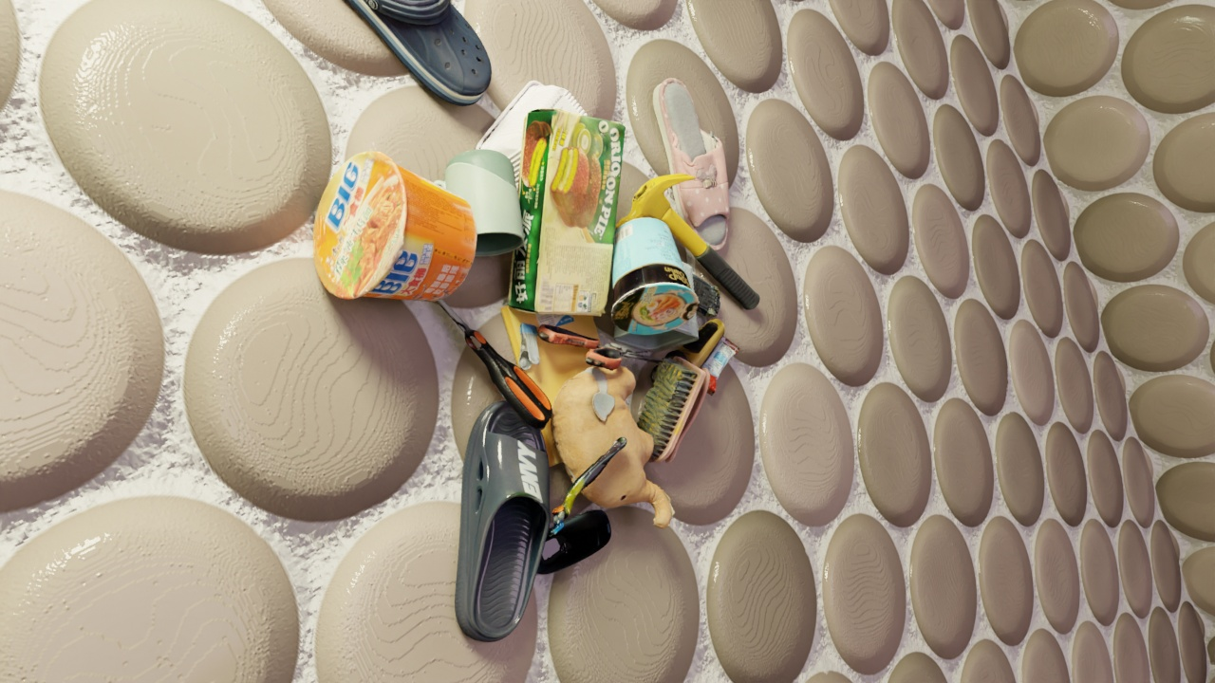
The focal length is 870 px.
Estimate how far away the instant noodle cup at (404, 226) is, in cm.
90.2
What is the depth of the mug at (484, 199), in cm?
101.4
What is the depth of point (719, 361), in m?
1.293
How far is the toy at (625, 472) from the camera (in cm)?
107.9
